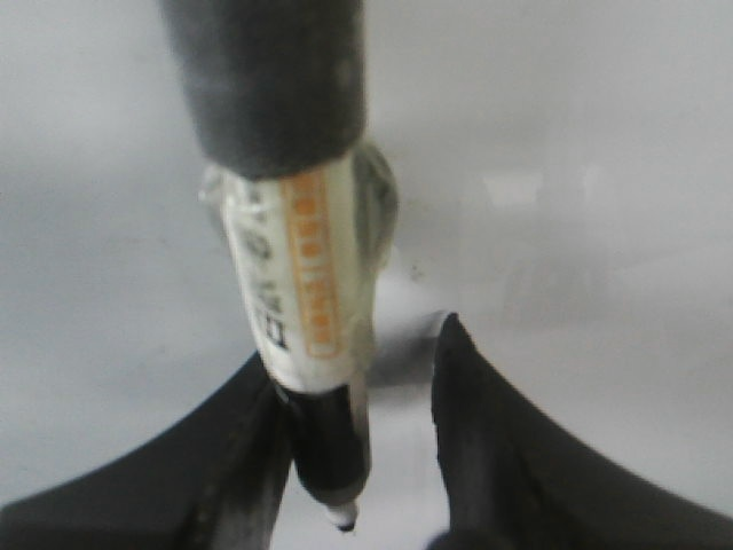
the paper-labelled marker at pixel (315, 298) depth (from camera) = 7.3 centimetres.
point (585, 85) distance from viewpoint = 8.7 centimetres.
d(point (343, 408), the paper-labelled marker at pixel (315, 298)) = 2.5 centimetres.
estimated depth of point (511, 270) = 11.3 centimetres.
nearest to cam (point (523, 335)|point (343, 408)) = Point (343, 408).
